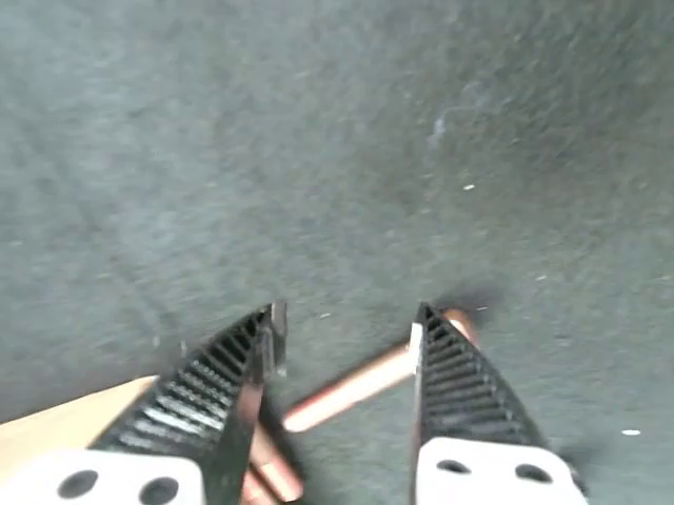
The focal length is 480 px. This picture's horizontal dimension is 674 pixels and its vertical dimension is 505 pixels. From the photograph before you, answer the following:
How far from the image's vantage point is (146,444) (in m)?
0.085

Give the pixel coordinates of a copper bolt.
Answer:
[354,387]

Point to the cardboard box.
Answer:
(62, 419)
